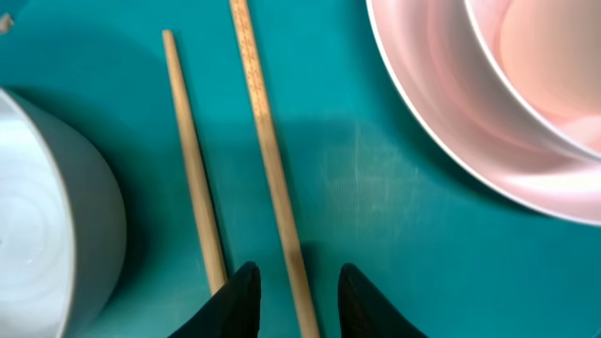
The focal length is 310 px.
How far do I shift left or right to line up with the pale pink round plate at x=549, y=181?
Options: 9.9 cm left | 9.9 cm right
9.9 cm right
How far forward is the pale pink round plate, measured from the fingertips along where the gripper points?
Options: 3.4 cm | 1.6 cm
3.4 cm
